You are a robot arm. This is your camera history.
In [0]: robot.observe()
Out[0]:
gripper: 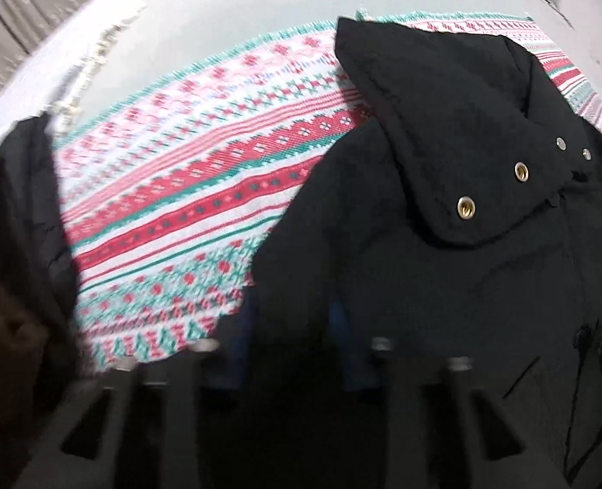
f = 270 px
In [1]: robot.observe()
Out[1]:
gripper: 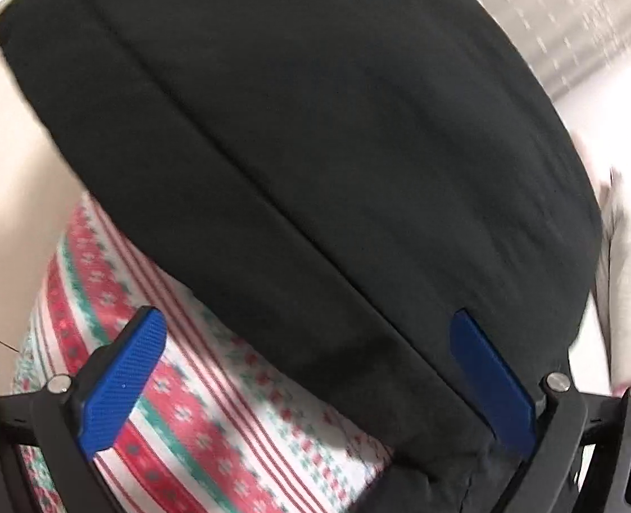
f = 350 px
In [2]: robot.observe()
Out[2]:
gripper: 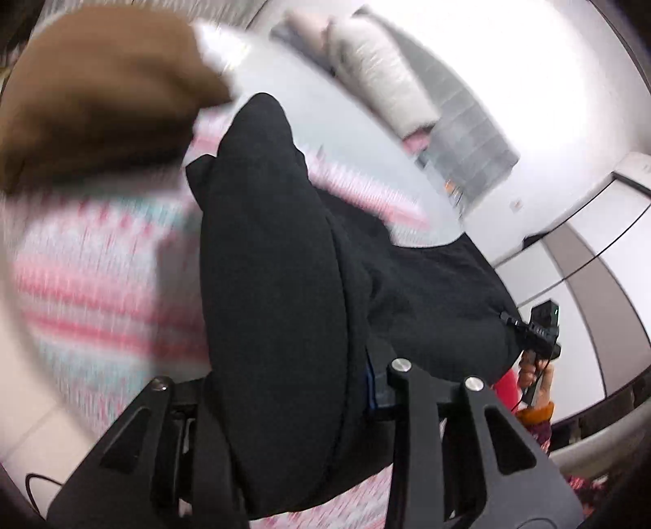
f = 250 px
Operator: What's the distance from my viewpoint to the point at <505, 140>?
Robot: About 1347 millimeters from the camera.
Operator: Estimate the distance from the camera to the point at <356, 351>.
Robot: Roughly 82 millimeters from the viewpoint.
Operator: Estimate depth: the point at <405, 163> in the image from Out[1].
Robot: It's 110 millimeters away.
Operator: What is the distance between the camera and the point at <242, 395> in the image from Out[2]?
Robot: The camera is 63 millimeters from the point at <242, 395> in the image from Out[2].
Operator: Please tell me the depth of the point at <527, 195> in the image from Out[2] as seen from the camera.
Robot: That's 1431 millimeters.
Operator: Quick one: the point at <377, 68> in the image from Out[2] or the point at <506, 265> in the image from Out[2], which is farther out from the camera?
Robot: The point at <506, 265> in the image from Out[2] is further.
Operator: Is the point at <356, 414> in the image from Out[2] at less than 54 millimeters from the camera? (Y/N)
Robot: N
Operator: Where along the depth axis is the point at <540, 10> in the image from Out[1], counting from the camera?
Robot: Maybe 1395 millimeters.
